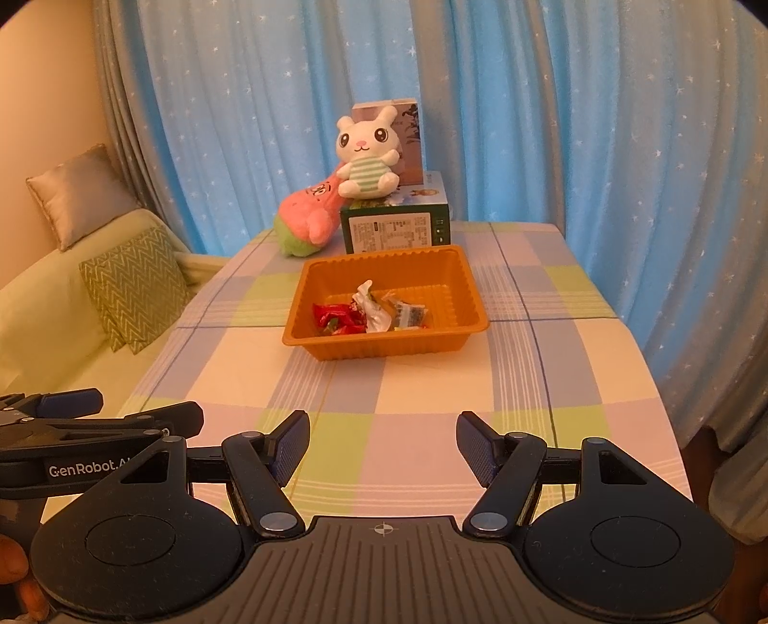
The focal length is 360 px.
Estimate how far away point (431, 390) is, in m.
0.457
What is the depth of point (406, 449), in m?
0.393
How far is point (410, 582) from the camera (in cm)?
4.4
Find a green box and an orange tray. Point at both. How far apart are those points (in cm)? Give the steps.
Green box: pixel (412, 217), depth ≈ 63.9 cm
Orange tray: pixel (436, 278), depth ≈ 61.8 cm
Difference in the image plane ≈ 12.4 cm
Depth difference = 63.9 - 61.8 = 2.1 cm
Distance = √(difference in the image plane² + depth difference²) = √(12.4² + 2.1²) = 12.6 cm
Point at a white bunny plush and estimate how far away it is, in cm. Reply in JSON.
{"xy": [366, 146], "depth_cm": 60.4}
